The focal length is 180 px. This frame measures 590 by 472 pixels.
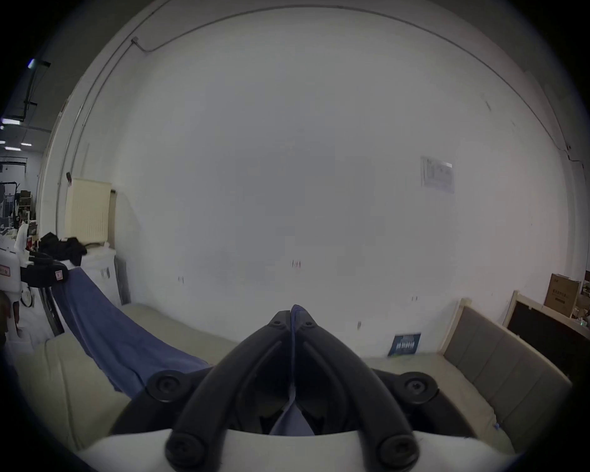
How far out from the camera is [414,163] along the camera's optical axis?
0.687m

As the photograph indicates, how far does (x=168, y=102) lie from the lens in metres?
0.814

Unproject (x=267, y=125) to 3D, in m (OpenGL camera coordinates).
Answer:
(-0.132, 0.536, -0.753)

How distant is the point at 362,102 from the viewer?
69.7cm

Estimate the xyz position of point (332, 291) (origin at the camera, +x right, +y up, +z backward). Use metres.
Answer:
(0.167, -0.250, -0.764)

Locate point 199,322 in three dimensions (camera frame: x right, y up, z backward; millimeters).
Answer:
(-544, -493, -849)

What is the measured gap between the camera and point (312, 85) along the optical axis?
71.8 centimetres

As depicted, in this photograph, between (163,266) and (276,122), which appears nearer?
(276,122)

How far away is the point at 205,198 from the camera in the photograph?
0.807 metres

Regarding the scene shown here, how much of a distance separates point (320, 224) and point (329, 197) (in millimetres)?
124

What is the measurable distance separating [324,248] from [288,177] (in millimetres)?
348

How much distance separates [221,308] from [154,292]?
54.2cm

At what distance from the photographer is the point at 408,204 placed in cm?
70.4

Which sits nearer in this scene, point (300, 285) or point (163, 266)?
point (300, 285)

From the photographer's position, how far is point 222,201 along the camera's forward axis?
797 millimetres

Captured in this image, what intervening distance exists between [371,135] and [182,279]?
1231 millimetres

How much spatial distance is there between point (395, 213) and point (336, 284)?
0.418 metres

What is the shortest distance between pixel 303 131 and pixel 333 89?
32.0cm

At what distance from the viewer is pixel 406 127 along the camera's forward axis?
26.67 inches

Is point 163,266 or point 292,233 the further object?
point 163,266

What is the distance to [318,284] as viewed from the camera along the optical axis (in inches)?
30.26
